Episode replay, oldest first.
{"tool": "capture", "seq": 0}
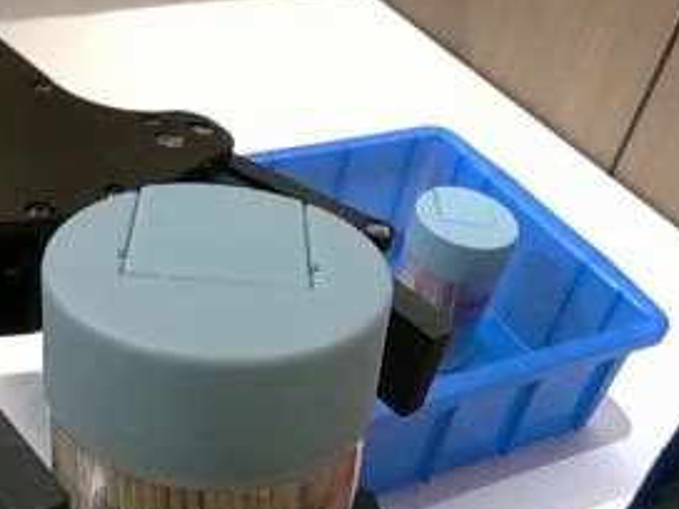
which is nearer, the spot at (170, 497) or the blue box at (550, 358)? spot at (170, 497)
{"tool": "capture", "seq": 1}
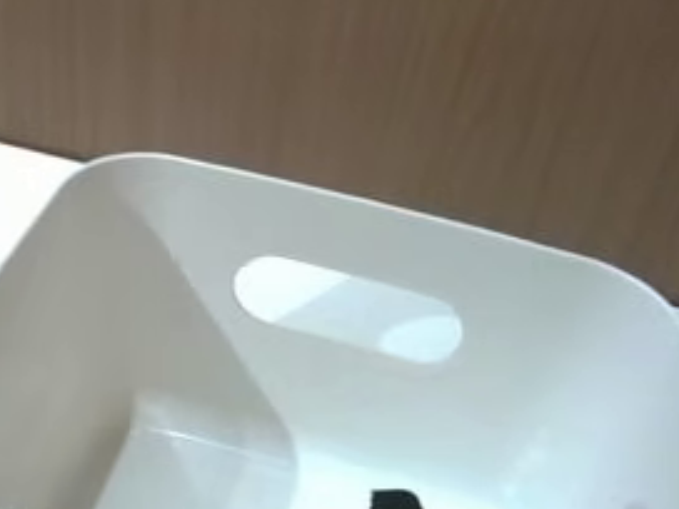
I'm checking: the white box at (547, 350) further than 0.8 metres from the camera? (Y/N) N
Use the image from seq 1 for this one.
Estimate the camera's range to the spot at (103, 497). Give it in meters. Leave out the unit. 0.36
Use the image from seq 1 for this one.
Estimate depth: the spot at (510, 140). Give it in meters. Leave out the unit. 0.48
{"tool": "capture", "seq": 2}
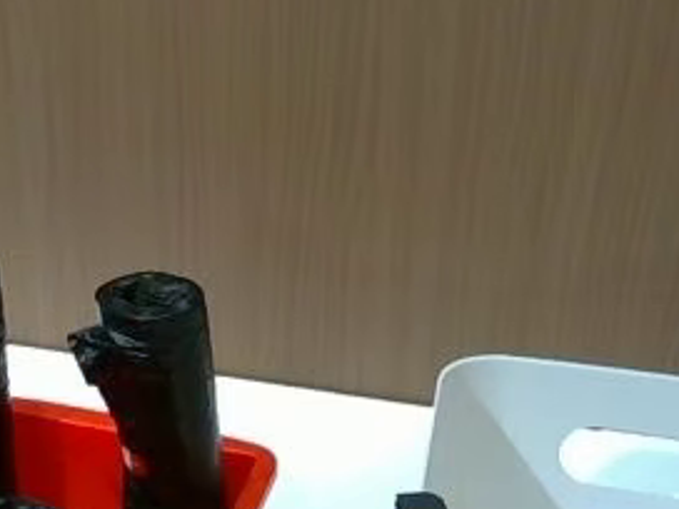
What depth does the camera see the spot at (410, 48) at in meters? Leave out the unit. 0.57
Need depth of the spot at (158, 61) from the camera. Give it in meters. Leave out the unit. 0.59
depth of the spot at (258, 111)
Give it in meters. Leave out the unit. 0.59
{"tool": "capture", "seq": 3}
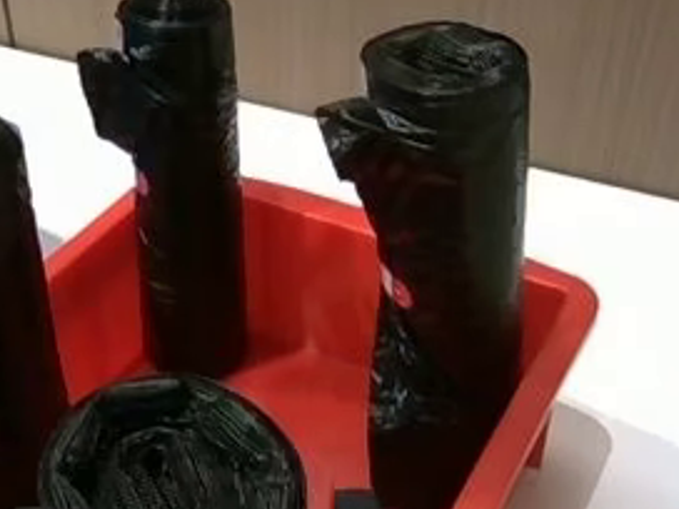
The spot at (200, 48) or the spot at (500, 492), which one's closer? spot at (500, 492)
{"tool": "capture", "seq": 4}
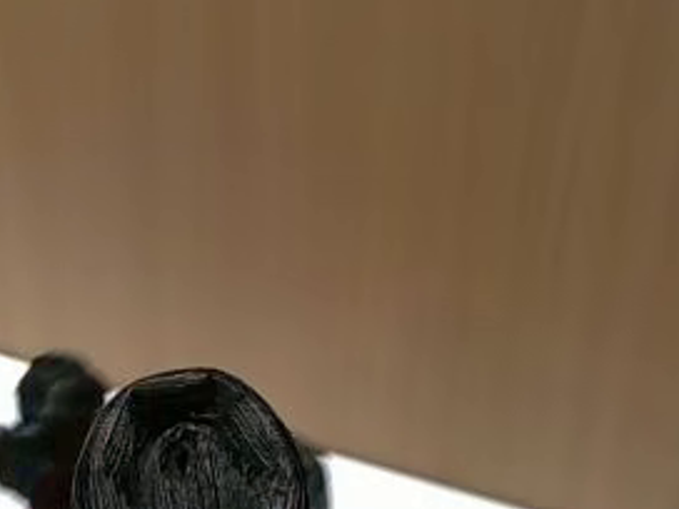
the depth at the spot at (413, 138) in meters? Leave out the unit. 0.52
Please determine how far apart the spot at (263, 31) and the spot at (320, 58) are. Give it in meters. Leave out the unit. 0.03
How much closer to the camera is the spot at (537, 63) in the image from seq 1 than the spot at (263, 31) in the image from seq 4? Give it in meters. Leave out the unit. 0.07
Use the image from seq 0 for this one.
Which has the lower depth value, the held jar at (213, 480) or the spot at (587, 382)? held jar at (213, 480)
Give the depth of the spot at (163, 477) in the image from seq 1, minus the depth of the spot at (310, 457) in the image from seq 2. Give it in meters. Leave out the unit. -0.22
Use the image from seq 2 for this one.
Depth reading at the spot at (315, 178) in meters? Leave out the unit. 0.60
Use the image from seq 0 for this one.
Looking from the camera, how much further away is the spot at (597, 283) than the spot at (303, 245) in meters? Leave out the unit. 0.36
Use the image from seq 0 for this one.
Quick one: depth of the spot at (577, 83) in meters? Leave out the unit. 0.73
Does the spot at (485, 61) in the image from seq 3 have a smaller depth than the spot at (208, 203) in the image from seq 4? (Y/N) Y
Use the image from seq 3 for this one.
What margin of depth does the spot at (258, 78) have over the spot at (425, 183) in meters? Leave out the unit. 0.31
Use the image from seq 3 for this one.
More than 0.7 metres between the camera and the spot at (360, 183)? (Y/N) N
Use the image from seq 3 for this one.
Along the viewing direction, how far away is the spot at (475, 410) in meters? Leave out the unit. 0.32
